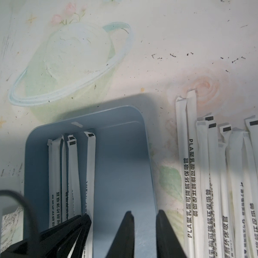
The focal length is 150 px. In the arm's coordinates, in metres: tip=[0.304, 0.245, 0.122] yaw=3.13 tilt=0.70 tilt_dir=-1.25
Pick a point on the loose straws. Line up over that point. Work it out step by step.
Loose straws: pixel (236, 174)
Going straight down, the gripper lands at: (161, 187)
Gap right in the picture ≈ 0.091 m
Gap up in the picture ≈ 0.020 m
Picture right, in the arm's axes = (cos(yaw), sin(yaw)) = (cos(3.13), sin(3.13)) = (-1.000, 0.012)
Picture up, in the arm's axes = (-sin(yaw), cos(yaw)) = (-0.012, -1.000)
Move = gap right · picture right + gap up · picture up = 0.091 · (-1.000, 0.012) + 0.020 · (-0.012, -1.000) = (-0.091, -0.019) m
Target = tip + move = (0.304, 0.245) + (-0.091, -0.019) = (0.213, 0.226) m
Distance to move = √((-0.091)² + (-0.019)²) = 0.093 m
Lined up before the move (within 0.02 m)? 0.093 ≥ 0.02, so no
